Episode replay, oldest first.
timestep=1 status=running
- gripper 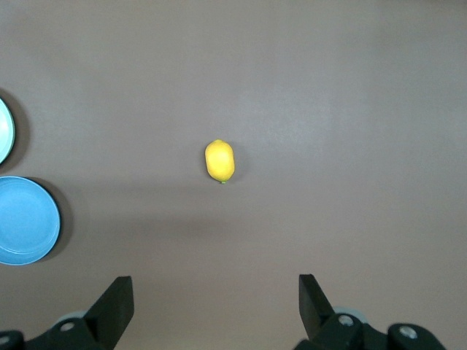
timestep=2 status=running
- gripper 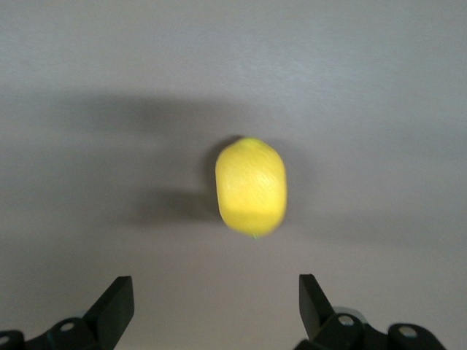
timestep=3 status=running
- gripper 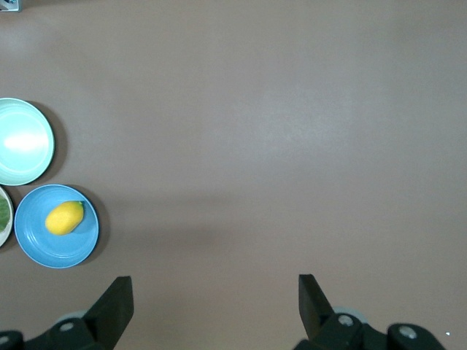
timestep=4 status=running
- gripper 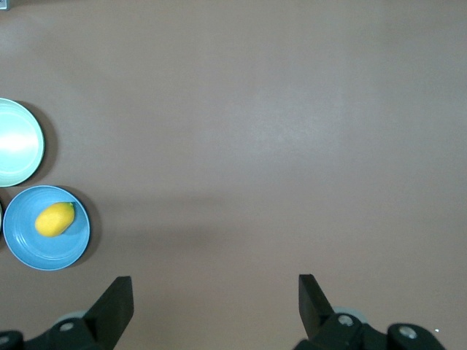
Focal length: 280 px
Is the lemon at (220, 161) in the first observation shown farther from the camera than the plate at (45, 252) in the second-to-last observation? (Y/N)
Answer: N
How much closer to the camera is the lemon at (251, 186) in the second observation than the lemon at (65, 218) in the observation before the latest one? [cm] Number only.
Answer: 38.9
